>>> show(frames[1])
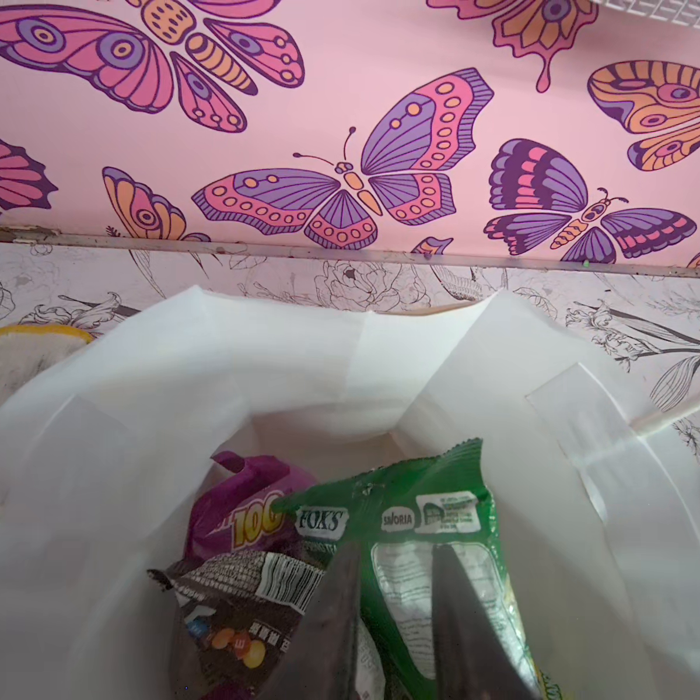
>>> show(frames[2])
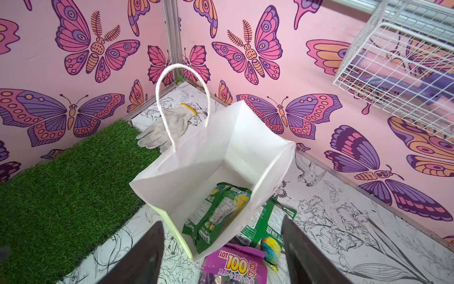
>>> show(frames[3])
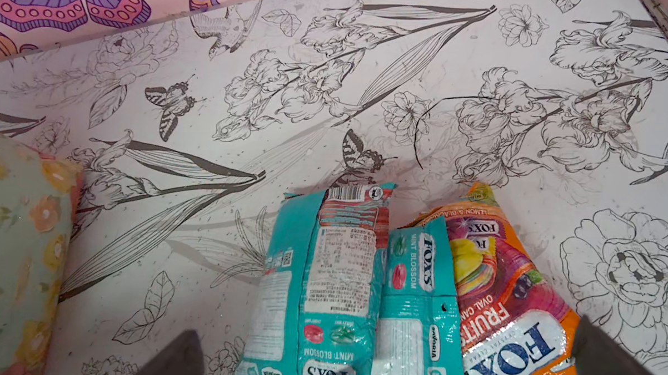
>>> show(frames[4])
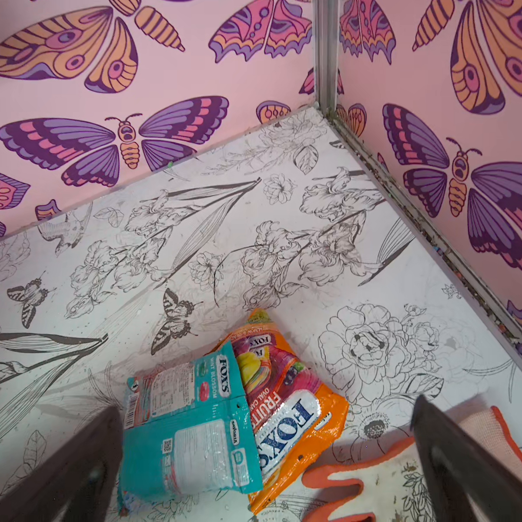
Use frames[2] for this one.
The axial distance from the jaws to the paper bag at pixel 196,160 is 20 centimeters.
